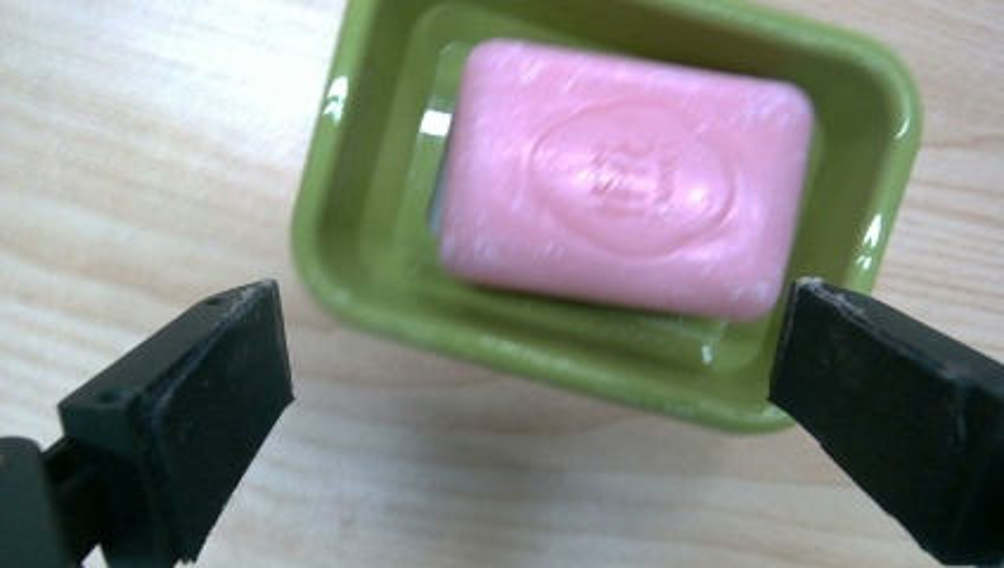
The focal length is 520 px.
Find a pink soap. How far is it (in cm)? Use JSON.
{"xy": [621, 178], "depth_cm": 10.5}
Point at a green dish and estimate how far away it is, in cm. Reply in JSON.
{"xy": [356, 237], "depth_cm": 13.0}
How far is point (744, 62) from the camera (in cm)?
12.3
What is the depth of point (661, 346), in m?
0.141
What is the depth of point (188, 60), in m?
0.144
